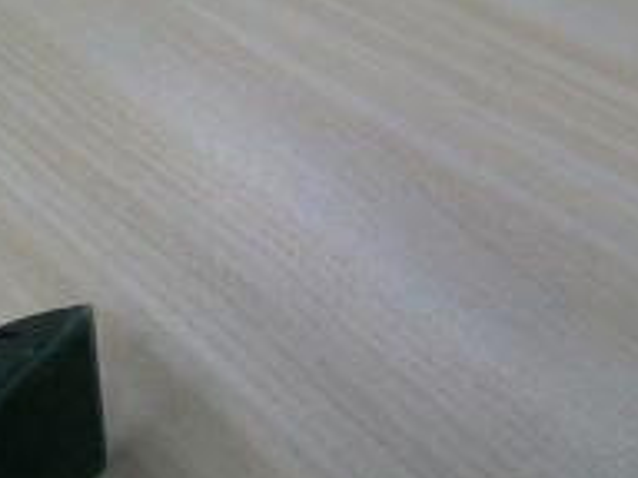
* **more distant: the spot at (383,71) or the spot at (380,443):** the spot at (383,71)
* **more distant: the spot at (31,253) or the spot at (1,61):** the spot at (1,61)
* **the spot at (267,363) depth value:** 10 centimeters
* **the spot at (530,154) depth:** 12 centimeters
